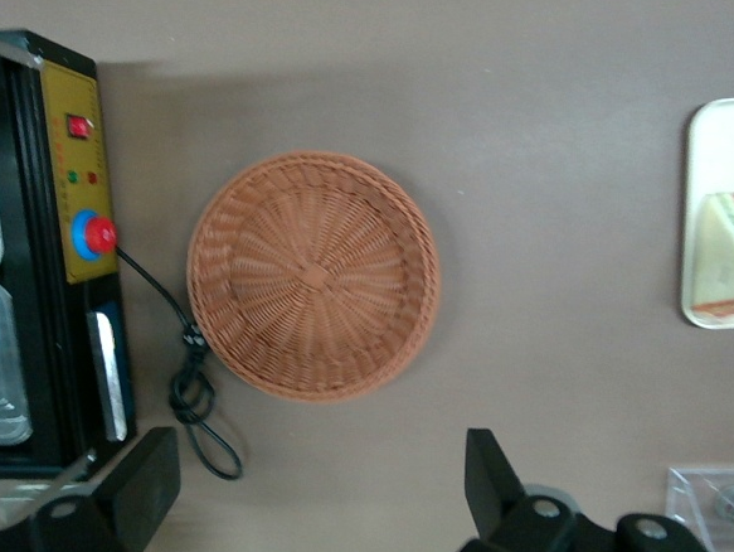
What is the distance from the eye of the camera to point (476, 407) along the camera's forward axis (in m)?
0.635

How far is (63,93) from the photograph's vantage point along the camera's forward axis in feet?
1.692

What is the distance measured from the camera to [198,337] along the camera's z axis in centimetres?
61.2

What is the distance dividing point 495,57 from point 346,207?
0.799 ft

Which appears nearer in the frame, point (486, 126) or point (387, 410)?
point (486, 126)

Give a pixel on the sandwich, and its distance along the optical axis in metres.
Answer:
[730,255], 0.537 metres

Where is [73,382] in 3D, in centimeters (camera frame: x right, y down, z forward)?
(-31.9, 11.6, 52.4)

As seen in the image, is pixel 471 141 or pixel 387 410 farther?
pixel 387 410

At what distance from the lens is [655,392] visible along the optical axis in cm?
61.9

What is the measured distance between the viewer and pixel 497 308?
613 mm

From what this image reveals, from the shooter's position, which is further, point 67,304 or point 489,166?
point 489,166

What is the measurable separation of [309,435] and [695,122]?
60.6 cm

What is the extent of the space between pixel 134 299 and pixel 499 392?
492 mm

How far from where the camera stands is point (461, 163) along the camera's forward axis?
587 mm

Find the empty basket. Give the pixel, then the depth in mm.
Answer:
[314,274], 601 mm

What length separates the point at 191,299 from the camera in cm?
57.5

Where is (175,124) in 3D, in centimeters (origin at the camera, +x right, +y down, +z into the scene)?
(-23.6, -18.7, 59.8)

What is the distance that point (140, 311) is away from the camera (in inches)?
25.19

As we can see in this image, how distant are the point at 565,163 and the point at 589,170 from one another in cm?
3.0
